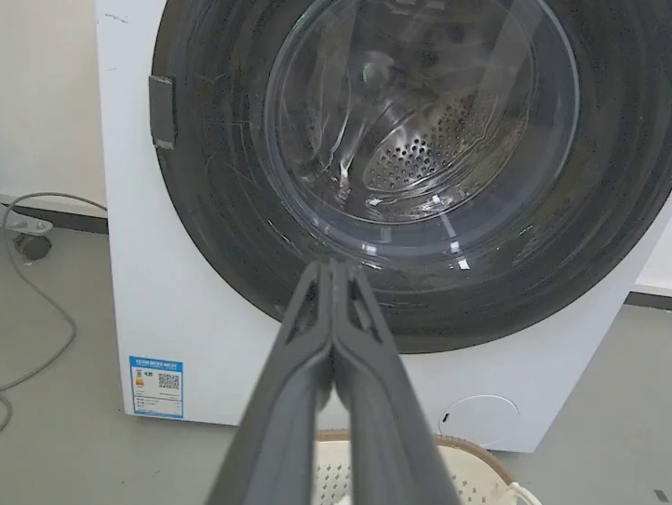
<question>To find the cream laundry basket at (490, 492) in a copy of this photo rotated 180 degrees, should you look on the left or right?</question>
<answer>left</answer>
<question>Poking the cream laundry basket at (490, 492) so it moves toward the image's vertical centre line: left or right side?</question>
<answer>right</answer>
